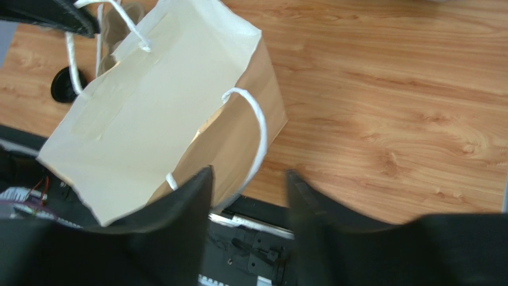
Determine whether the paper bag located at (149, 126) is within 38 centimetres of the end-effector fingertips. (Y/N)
Y
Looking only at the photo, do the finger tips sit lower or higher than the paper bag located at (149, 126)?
lower
